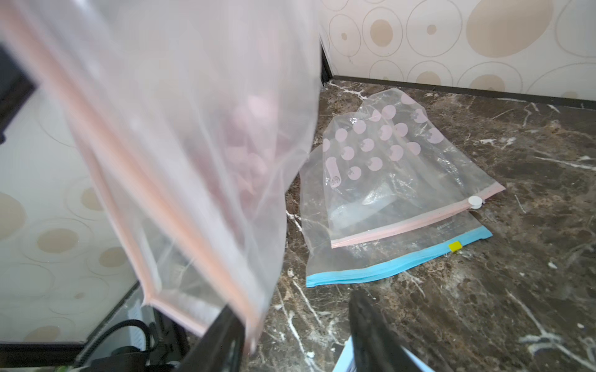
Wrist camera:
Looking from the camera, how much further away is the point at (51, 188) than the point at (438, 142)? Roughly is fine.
roughly 0.08 m
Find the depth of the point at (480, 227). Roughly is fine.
roughly 0.29 m
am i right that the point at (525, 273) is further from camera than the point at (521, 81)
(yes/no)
no
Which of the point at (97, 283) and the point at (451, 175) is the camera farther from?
the point at (97, 283)
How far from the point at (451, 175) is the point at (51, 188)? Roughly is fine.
roughly 0.72 m
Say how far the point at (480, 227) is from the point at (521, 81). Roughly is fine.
roughly 0.29 m
